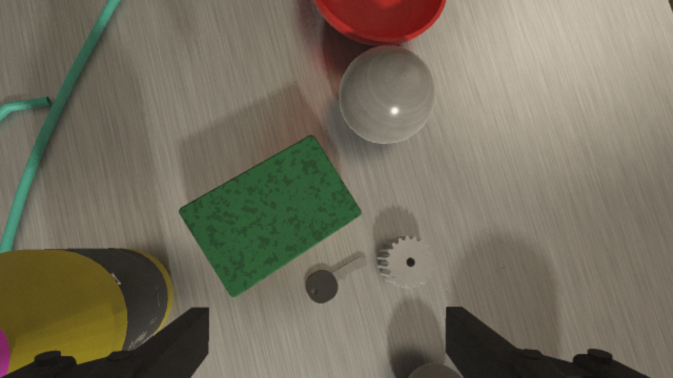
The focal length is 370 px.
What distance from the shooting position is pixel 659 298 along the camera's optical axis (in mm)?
313

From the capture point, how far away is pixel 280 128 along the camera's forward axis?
0.875ft

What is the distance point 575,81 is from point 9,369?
0.404 meters

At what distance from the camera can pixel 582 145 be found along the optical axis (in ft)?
1.050

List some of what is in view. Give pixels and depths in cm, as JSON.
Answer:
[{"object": "key", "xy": [330, 280], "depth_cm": 25.5}, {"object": "ball", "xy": [387, 95], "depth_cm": 22.1}, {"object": "bottle", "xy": [79, 302], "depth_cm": 12.9}, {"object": "sponge", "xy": [269, 214], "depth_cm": 22.0}]

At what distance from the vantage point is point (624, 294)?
12.07 inches

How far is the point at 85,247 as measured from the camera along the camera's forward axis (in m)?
0.230

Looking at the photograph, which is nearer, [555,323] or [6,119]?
[6,119]

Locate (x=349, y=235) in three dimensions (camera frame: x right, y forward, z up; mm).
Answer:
(9, 266, -33)

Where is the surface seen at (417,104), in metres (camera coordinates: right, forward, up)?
(0.050, 0.227, 0.051)

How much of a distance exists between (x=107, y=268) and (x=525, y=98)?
31.9 centimetres

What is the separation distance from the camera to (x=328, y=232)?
22.5cm

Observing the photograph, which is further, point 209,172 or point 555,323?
point 555,323

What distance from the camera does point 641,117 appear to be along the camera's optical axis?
0.339 meters

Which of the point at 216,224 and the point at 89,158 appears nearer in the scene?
the point at 216,224

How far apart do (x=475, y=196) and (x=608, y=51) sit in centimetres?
19.9

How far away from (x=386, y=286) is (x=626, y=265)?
0.211 metres

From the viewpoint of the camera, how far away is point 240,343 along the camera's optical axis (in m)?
0.240
